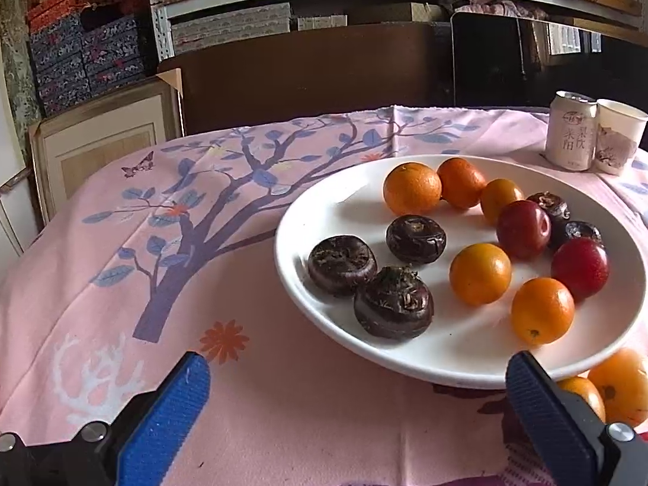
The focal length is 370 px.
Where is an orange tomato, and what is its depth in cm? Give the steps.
Location: (481, 272)
Opposite edges: (473, 244), (488, 303)
Span in the image = sqrt((488 - 473)**2 + (303 - 244)**2) = 61 px
Actual span ~ 3.5 cm
Distance = focal length * actual span / span in the image = 370 * 3.5 / 61 = 21.2 cm
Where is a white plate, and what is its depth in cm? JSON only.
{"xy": [468, 344], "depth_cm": 18.6}
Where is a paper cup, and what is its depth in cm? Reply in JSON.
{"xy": [623, 122], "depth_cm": 32.4}
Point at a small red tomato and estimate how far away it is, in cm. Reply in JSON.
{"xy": [580, 264], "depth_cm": 19.0}
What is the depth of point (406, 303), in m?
0.181
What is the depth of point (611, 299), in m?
0.189
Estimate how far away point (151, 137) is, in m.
0.977
